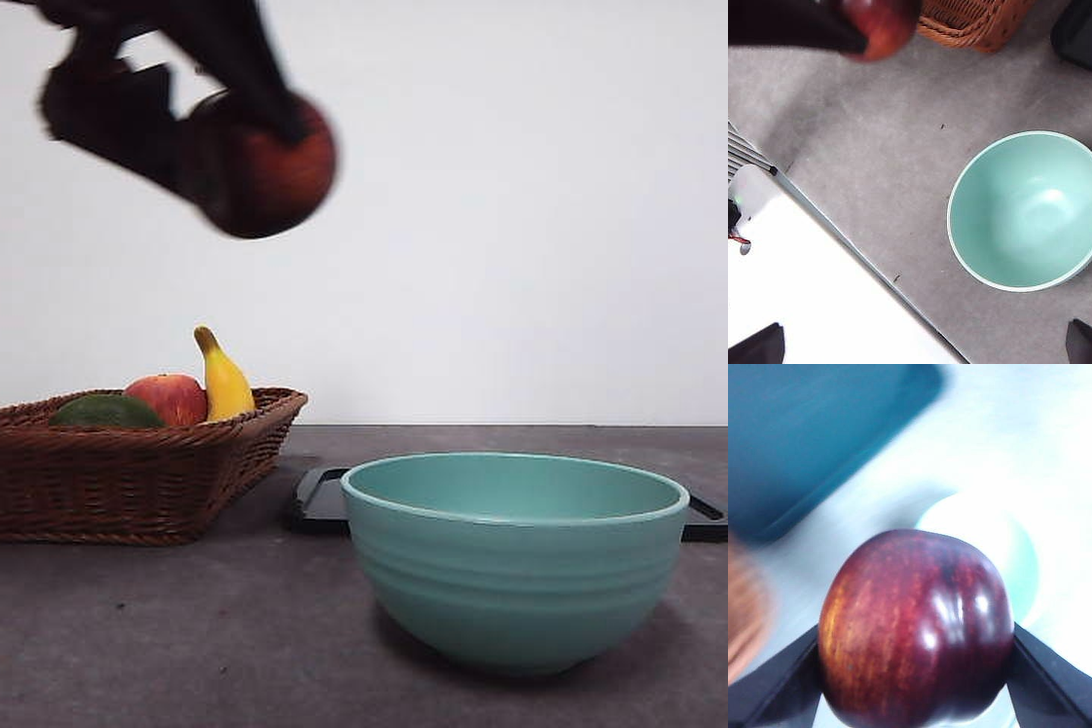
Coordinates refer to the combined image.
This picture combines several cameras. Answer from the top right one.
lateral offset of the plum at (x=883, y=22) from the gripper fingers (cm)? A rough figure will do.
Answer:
Left: 2 centimeters.
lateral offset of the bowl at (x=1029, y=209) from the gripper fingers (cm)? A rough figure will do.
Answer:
Right: 9 centimeters.
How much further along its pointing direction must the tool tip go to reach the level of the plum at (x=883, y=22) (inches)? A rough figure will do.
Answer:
5 inches.
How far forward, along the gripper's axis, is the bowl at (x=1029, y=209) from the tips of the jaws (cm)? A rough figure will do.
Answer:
24 centimeters.
